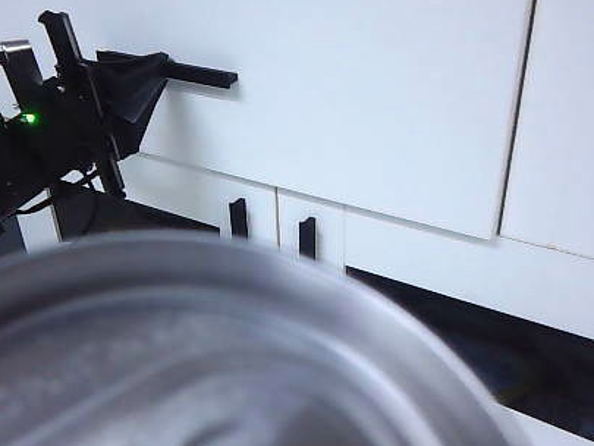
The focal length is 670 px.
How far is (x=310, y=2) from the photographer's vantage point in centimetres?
50.1

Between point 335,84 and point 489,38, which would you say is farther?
point 335,84

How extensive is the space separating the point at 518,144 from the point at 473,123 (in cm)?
3.4

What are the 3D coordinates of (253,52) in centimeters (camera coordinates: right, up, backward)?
(-3.6, 14.1, -54.8)

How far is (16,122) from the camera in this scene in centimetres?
47.7

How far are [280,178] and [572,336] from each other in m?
0.27

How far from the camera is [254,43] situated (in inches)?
21.40

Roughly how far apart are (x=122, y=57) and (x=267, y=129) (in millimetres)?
153

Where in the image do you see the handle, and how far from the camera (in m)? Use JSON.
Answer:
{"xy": [195, 77], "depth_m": 0.573}

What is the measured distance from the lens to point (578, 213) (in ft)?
1.57

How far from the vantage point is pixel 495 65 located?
0.46 meters

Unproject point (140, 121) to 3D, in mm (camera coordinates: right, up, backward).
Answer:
(-130, 85, -549)

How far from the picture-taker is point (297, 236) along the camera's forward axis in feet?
2.05

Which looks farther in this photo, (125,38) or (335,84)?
(125,38)

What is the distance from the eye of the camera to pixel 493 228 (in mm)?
517

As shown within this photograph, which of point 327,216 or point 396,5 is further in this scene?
point 327,216

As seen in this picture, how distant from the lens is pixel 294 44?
0.53 metres

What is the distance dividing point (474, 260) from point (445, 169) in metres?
0.08
